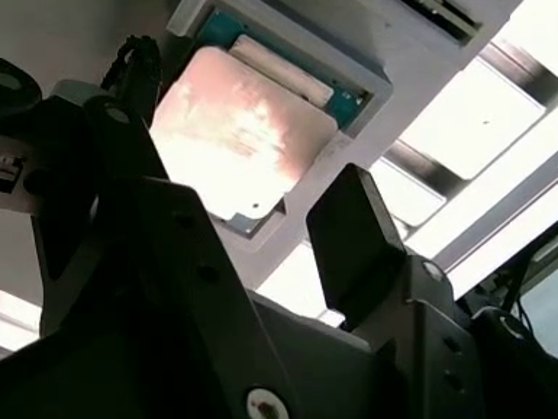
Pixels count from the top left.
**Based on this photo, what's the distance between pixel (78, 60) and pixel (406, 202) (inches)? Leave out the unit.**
4.4

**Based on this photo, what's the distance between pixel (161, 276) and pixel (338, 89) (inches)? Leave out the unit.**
3.3

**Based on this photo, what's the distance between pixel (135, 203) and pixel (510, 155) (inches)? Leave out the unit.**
5.4

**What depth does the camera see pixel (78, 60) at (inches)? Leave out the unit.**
5.8

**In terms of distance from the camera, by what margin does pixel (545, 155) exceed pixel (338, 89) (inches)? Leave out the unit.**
1.6

